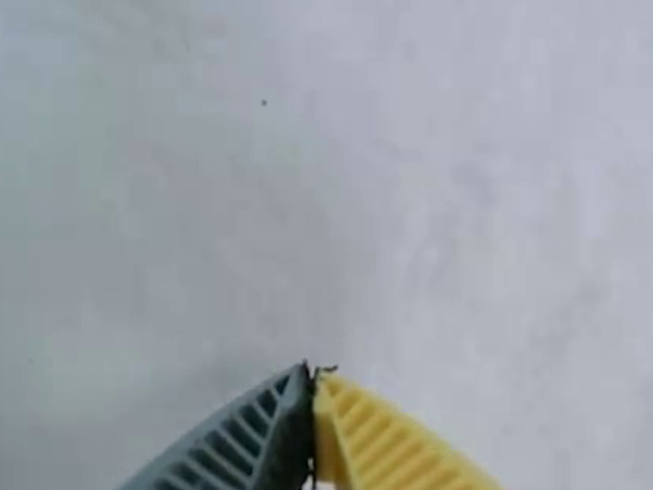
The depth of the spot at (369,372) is 14.4 centimeters.
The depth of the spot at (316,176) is 14.6 centimeters.
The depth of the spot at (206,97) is 14.8 centimeters.
